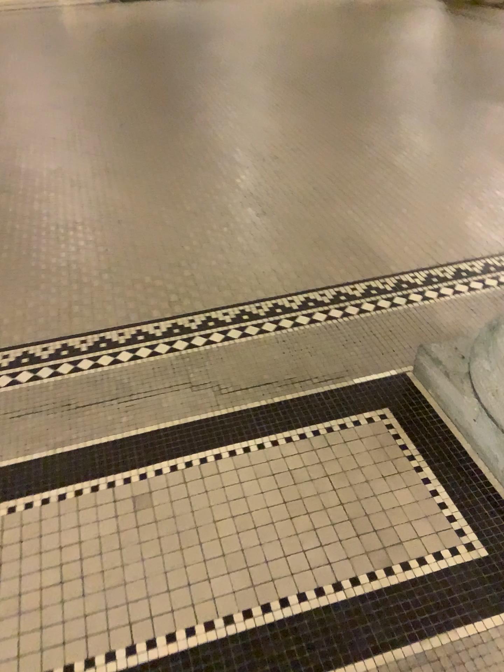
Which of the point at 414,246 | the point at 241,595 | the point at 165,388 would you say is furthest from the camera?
the point at 414,246

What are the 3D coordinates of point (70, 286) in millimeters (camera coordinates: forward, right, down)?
(2184, -704, -167)

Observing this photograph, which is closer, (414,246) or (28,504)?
(28,504)

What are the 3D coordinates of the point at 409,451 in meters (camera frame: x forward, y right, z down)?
(1.46, 0.42, 0.32)

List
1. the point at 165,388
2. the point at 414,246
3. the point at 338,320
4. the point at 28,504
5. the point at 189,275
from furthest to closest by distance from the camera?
the point at 414,246, the point at 189,275, the point at 338,320, the point at 165,388, the point at 28,504

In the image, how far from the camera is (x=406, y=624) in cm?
111

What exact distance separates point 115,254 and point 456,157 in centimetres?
199

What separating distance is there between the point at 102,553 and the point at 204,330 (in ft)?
2.72

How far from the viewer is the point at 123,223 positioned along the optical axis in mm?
2584

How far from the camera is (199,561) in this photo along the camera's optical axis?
124cm

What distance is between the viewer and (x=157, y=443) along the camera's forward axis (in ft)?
4.97

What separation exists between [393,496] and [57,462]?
858 mm

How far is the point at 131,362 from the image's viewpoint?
1785mm

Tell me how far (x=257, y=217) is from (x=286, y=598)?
1757 millimetres

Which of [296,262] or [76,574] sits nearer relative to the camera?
[76,574]

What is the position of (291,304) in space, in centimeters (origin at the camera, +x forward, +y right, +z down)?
(200, 15, -9)

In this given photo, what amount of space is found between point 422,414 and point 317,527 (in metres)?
0.48

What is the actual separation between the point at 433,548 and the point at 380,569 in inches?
5.4

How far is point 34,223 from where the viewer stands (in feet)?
8.63

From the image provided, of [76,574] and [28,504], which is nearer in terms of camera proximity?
[76,574]

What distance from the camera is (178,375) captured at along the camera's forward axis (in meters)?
1.74

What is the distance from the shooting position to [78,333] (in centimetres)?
192

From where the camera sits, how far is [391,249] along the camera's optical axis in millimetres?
2342
